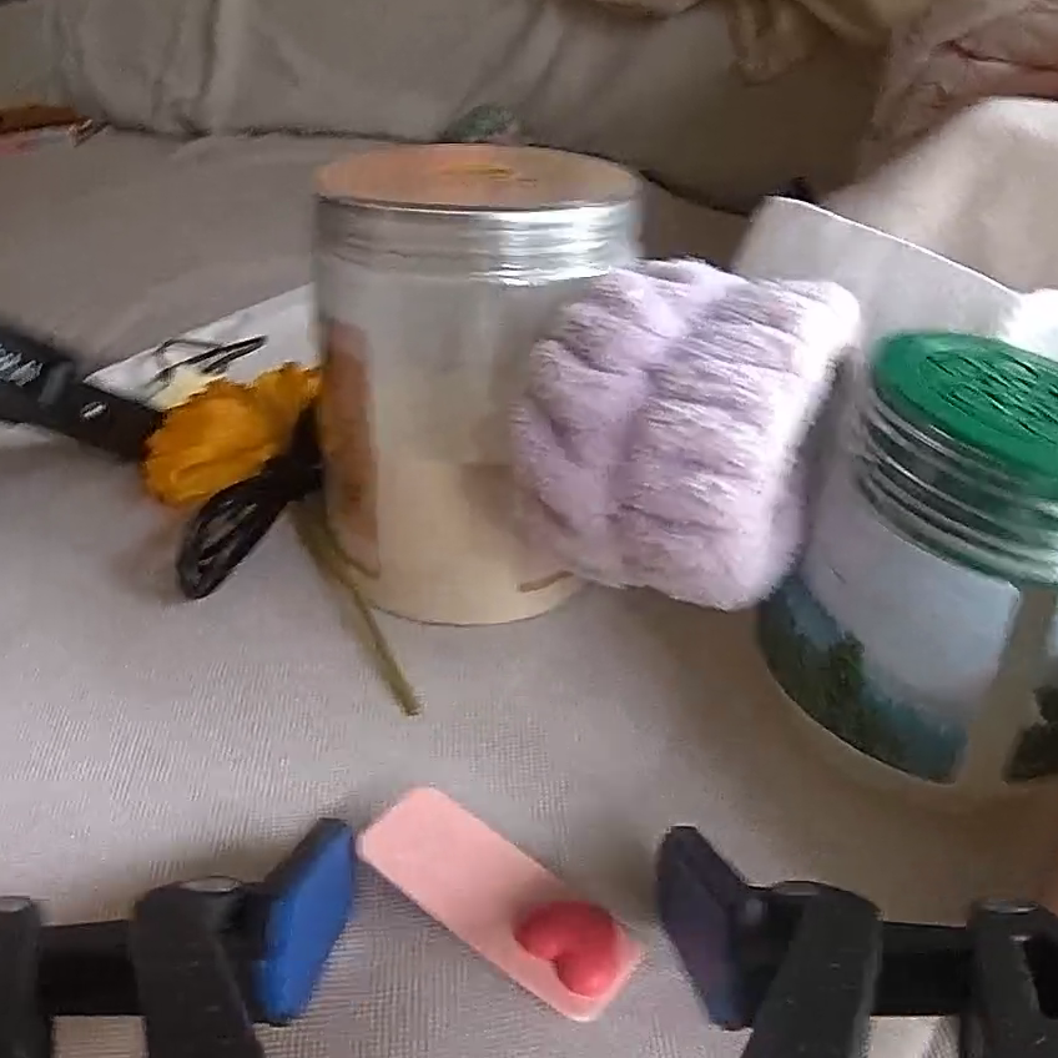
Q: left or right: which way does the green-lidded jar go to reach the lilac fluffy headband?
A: left
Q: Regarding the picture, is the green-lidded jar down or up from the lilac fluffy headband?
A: down
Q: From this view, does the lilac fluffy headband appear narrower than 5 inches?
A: Yes.
